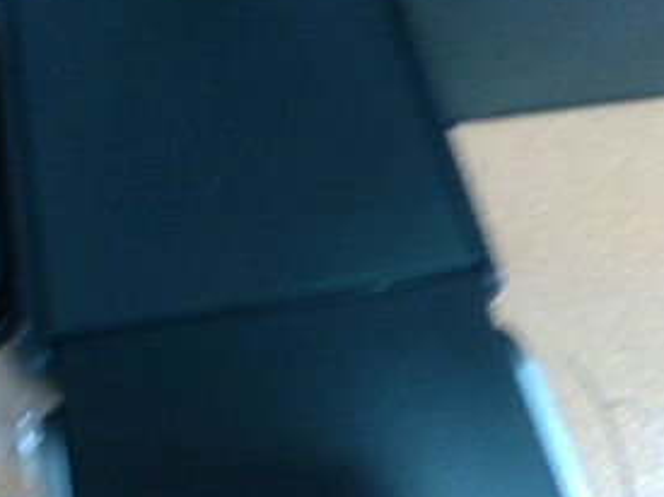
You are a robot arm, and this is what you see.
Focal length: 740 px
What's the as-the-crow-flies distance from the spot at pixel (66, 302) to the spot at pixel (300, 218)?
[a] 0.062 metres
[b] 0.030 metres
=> [a]
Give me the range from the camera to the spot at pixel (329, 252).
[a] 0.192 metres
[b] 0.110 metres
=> [a]
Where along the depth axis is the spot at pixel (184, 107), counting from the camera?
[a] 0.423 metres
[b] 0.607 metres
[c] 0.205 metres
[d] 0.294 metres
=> [c]
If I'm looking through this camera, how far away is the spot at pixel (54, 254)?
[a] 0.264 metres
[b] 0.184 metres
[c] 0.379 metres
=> [b]
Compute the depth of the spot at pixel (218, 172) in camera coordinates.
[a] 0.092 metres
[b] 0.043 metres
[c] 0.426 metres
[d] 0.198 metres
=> [d]
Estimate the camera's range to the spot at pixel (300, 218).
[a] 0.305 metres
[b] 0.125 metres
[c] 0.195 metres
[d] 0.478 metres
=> [c]
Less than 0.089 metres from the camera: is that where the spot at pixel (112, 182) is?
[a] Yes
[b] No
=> [b]
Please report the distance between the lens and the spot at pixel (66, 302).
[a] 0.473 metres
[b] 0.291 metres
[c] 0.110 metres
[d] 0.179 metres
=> [d]
